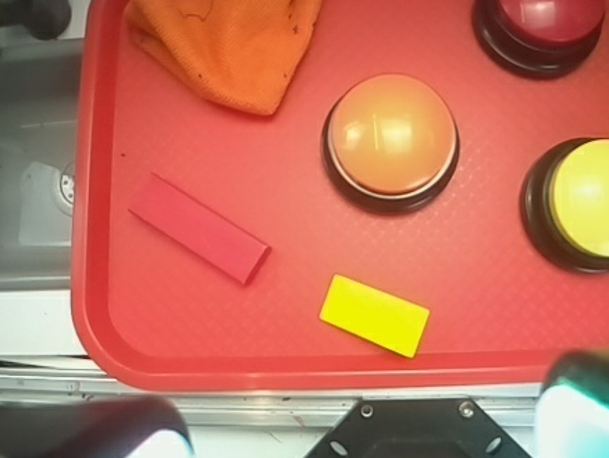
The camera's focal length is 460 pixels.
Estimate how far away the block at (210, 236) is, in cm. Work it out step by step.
Actual size ~ 10.0 cm
Endpoints: (141, 191), (257, 267)
Size in the image = sqrt((257 - 141)**2 + (267 - 191)**2) = 139 px
Distance from the camera = focal length * actual size / size in the image = 460 * 10.0 / 139 = 33.1 cm
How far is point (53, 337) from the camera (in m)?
0.317
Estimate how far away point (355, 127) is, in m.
0.303
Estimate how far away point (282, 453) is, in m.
0.312
